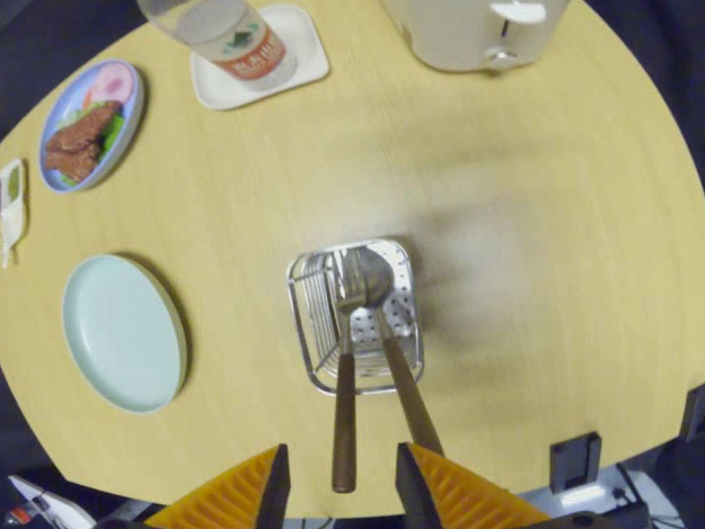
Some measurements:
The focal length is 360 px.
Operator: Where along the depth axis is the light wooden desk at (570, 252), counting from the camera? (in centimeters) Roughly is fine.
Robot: 28
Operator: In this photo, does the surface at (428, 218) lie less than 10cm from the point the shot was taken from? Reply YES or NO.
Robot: NO
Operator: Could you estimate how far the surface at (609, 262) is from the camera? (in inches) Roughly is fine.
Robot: 11
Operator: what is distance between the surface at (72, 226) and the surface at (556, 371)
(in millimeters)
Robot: 595
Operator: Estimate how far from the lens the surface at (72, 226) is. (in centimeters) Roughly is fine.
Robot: 38
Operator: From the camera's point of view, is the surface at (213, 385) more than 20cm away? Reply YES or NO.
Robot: YES
